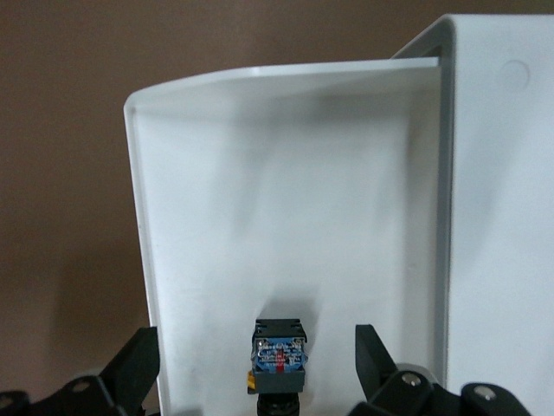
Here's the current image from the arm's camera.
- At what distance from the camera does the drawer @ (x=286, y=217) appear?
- Its depth is about 23.6 cm.
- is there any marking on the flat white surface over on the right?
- yes, there's a faint round mark near its top.
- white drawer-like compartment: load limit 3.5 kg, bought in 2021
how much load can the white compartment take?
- its load limit is 3.5 kg.
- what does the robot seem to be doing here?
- probably opening or reaching into a white drawer
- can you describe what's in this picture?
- a white, drawer-like compartment sticks out from a larger white unit, with a plain brown surface behind it. at the bottom there's a small black device with a blue circuit-like face, and dark gripper fingers reach in from both lower corners.
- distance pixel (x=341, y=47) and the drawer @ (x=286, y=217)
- Looks like 29.1 cm.
